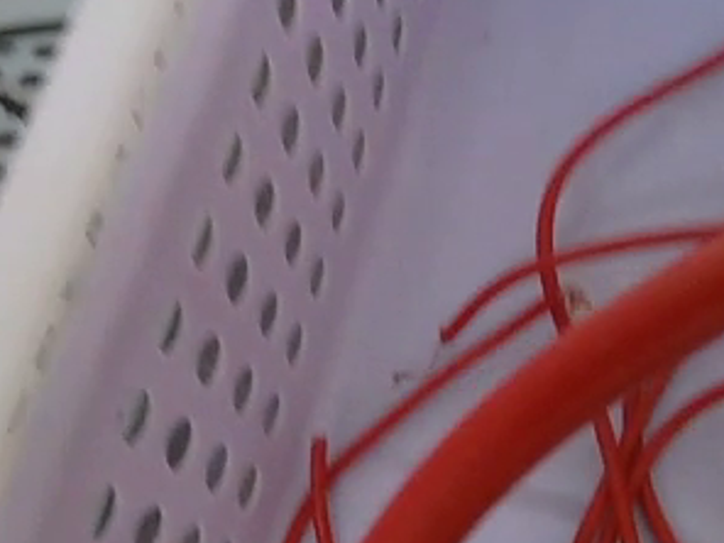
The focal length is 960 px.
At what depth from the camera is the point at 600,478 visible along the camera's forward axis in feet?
0.595

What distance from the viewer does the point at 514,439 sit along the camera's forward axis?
0.045 meters

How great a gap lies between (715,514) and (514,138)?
88mm

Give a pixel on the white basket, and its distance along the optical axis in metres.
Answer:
(15, 321), 0.103 metres

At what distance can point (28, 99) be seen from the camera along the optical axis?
24.7 centimetres

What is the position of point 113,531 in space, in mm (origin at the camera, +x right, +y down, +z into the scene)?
(-35, 37, 130)

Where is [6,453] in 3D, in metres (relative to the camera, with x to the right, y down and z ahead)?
(-0.039, 0.020, 0.100)

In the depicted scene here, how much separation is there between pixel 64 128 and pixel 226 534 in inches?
3.34

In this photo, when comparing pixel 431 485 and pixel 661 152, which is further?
pixel 661 152

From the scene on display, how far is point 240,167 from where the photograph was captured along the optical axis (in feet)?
0.488

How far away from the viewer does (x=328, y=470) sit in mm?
190

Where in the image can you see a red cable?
(654, 326)

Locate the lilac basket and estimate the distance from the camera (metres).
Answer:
(287,302), 0.176 metres

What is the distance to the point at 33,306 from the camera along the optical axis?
0.341 ft

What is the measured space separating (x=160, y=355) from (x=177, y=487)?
2.6 centimetres

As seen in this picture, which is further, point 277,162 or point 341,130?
point 341,130

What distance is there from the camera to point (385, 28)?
0.198 m

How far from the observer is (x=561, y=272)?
20.0 centimetres

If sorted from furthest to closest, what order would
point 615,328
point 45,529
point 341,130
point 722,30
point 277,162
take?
point 722,30 → point 341,130 → point 277,162 → point 45,529 → point 615,328
